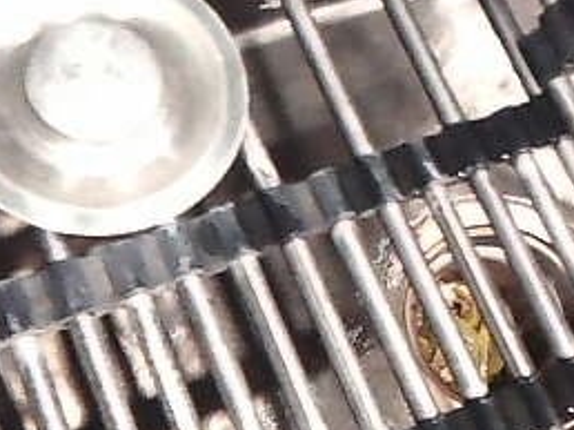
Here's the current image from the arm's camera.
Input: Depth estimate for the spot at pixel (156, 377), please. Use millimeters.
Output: approx. 275mm
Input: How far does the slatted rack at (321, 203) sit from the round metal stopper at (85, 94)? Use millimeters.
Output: approx. 74mm
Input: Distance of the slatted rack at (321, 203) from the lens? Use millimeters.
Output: approx. 297mm
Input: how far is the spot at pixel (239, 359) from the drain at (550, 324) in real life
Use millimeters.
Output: approx. 94mm
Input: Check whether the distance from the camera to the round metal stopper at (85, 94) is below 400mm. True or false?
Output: true
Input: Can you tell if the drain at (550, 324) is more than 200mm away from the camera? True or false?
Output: true
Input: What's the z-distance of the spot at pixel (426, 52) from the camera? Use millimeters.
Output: approx. 323mm
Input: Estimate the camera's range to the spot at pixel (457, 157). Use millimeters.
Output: approx. 310mm
